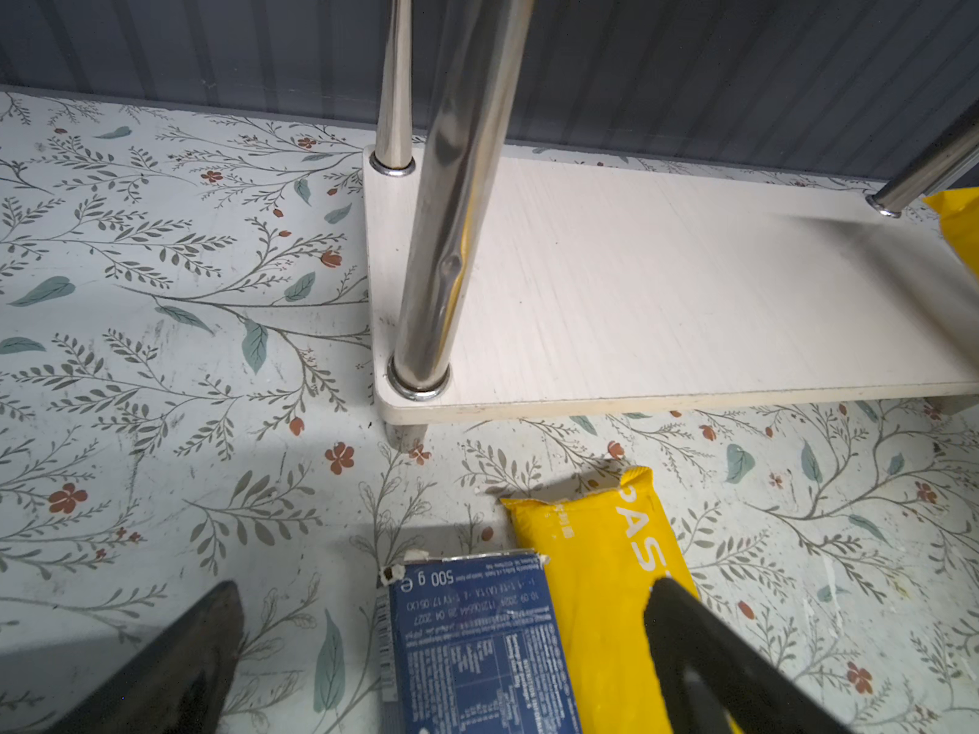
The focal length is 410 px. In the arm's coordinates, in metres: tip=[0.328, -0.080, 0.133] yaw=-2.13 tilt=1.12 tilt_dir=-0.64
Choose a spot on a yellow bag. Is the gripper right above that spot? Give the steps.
Yellow bag: pixel (601, 571)
Going straight down, the gripper lands at: (407, 640)
Error right in the image ≈ 0.092 m
Error up in the image ≈ 0.028 m
Image right, in the arm's axes = (cos(yaw), sin(yaw)) = (cos(-2.13), sin(-2.13)) = (-0.531, -0.848)
Image up, in the arm's axes = (-sin(yaw), cos(yaw)) = (0.848, -0.531)
Move = error right · image right + error up · image up = 0.092 · (-0.531, -0.848) + 0.028 · (0.848, -0.531) = (-0.025, -0.093) m
New position = tip + move = (0.328, -0.080) + (-0.025, -0.093) = (0.303, -0.173) m
Distance to move = √((-0.025)² + (-0.093)²) = 0.096 m
Lined up (within 0.02 m)? 0.096 ≥ 0.02, so no
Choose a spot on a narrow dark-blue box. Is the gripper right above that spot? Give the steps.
Narrow dark-blue box: pixel (480, 649)
Going straight down, the gripper lands at: (407, 640)
Error right in the image ≈ 0.030 m
Error up in the image ≈ -0.003 m
Image right, in the arm's axes = (cos(yaw), sin(yaw)) = (cos(-2.13), sin(-2.13)) = (-0.531, -0.848)
Image up, in the arm's axes = (-sin(yaw), cos(yaw)) = (0.848, -0.531)
Move = error right · image right + error up · image up = 0.030 · (-0.531, -0.848) + (-0.003) · (0.848, -0.531) = (-0.018, -0.024) m
New position = tip + move = (0.328, -0.080) + (-0.018, -0.024) = (0.310, -0.104) m
Distance to move = √((-0.018)² + (-0.024)²) = 0.030 m
Lined up (within 0.02 m)? 0.030 ≥ 0.02, so no
